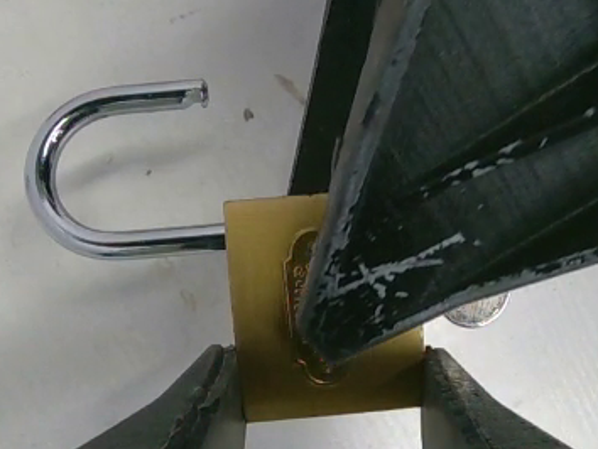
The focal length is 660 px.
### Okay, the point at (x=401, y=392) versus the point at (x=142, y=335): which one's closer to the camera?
the point at (x=401, y=392)

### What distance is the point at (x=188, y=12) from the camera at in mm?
214 millimeters

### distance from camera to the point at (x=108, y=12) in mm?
211 millimeters

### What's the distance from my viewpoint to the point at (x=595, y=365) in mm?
213 millimeters

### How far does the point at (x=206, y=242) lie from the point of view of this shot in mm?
140 millimeters

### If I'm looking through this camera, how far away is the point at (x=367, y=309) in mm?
116 millimeters

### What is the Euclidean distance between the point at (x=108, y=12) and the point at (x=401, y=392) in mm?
147 millimeters

